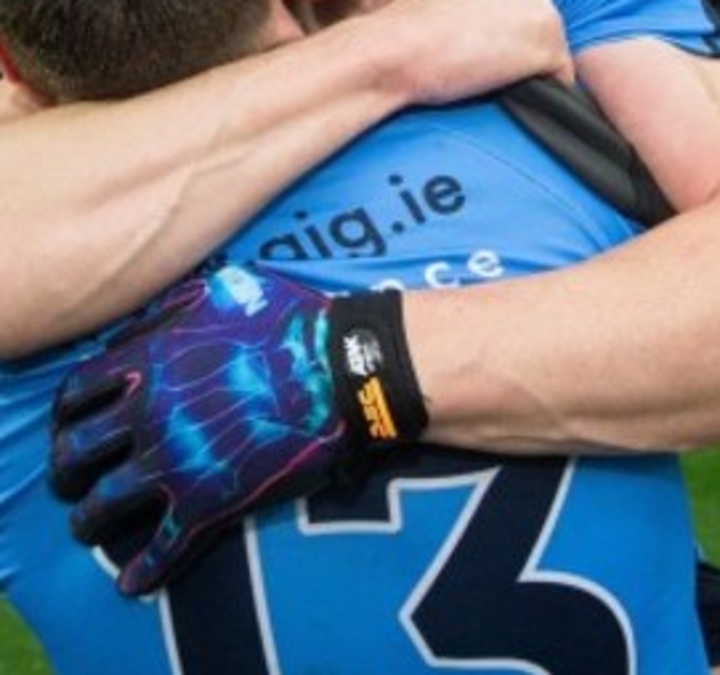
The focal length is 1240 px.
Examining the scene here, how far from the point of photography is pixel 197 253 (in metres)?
1.26

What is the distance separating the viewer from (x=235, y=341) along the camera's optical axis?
121 cm

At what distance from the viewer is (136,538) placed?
1233 mm

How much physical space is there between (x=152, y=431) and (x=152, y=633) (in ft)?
0.66

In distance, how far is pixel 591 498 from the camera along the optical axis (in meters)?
1.27

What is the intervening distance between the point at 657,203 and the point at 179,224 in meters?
0.58

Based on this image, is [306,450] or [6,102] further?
[6,102]

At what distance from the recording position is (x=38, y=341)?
127 centimetres

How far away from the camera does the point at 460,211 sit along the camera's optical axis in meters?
1.29

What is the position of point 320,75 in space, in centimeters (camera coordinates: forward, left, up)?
(131, 4, 28)

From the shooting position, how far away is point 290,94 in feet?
4.21

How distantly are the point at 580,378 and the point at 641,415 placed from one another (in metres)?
0.10

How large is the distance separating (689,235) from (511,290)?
228 millimetres

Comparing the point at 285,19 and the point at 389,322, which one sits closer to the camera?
the point at 389,322

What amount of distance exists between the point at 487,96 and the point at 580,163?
5.1 inches

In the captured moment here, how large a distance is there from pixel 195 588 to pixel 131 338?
0.81 ft

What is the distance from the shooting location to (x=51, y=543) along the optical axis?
4.24 feet

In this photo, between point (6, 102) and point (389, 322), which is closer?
point (389, 322)

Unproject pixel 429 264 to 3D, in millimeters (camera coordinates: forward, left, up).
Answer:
(1285, -72, 77)

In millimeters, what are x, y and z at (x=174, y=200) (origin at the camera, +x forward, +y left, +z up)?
(1232, 183, 136)

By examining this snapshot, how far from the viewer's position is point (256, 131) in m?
1.25
